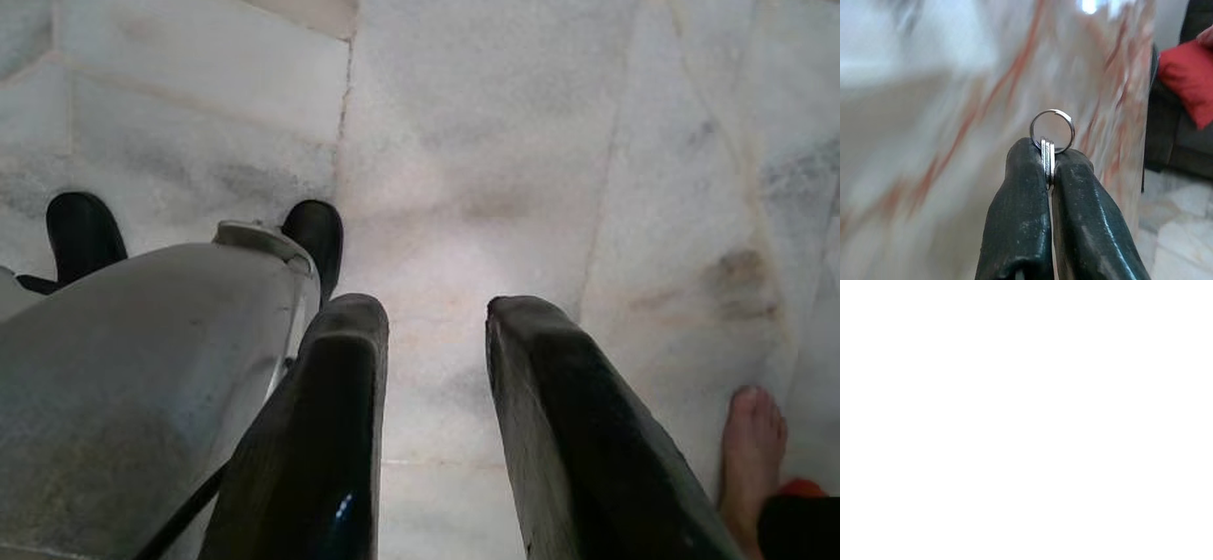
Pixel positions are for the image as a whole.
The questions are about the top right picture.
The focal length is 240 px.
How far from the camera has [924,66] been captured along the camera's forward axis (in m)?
0.114

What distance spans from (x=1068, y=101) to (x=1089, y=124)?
6.4cm

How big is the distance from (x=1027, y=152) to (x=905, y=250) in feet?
0.310

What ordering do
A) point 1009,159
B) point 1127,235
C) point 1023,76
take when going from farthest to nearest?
1. point 1023,76
2. point 1009,159
3. point 1127,235

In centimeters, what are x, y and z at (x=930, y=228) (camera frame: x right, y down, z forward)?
(-5.6, 5.2, 13.2)

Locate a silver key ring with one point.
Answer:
[1052, 131]

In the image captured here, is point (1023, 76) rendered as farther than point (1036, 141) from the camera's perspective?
Yes

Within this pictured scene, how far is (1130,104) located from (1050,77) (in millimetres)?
270

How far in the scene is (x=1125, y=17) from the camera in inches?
13.11

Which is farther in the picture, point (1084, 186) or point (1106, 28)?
point (1106, 28)

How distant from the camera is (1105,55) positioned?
0.972 ft

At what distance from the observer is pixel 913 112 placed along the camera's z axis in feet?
0.375

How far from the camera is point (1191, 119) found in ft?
2.906

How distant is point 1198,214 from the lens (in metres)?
0.925

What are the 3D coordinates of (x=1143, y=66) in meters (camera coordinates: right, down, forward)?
(0.228, -0.141, 0.454)

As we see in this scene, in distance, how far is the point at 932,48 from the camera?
0.380 ft

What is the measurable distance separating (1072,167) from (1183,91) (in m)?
0.980

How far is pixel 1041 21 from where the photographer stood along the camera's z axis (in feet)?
0.611
